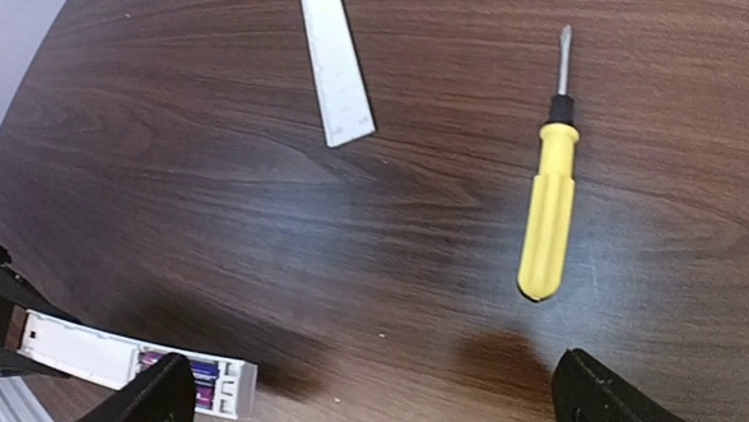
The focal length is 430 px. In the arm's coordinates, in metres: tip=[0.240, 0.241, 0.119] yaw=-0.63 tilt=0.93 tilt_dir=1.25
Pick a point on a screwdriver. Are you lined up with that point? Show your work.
Screwdriver: at (547, 226)
Spot straight below the gripper: (464, 363)
Gap right in the image ≈ 0.045 m
Gap up in the image ≈ 0.057 m
Image right, in the arm's axes = (cos(yaw), sin(yaw)) = (cos(-0.63), sin(-0.63)) = (0.808, -0.589)
Image up, in the arm's axes = (-sin(yaw), cos(yaw)) = (0.589, 0.808)
Move = gap right × image right + gap up × image up = 0.045 × (0.808, -0.589) + 0.057 × (0.589, 0.808) = (0.070, 0.020) m
Target = tip + move = (0.240, 0.241) + (0.070, 0.020) = (0.310, 0.261) m
Length of the move = √(0.070² + 0.020²) = 0.073 m
Lined up (within 0.02 m)? 0.073 ≥ 0.02, so no
